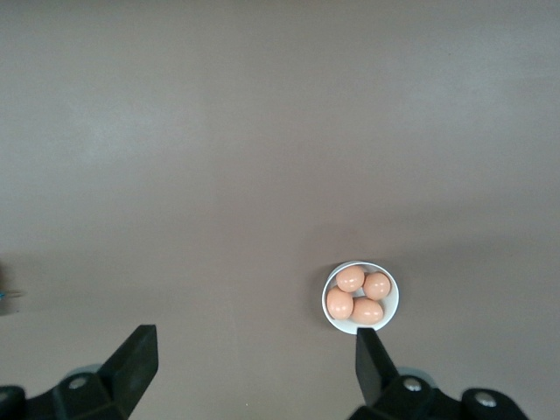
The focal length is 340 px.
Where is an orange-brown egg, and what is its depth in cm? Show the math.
Location: (368, 311)
Opposite edges: (353, 309), (383, 313)
Size in pixels = sqrt((383 - 353)**2 + (313 - 309)**2) = 30 px
Real size ~ 4.5 cm
Distance = focal length * real size / size in pixels = 340 * 4.5 / 30 = 51.0 cm
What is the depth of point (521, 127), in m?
0.521
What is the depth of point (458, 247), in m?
0.553
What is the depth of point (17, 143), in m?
0.525
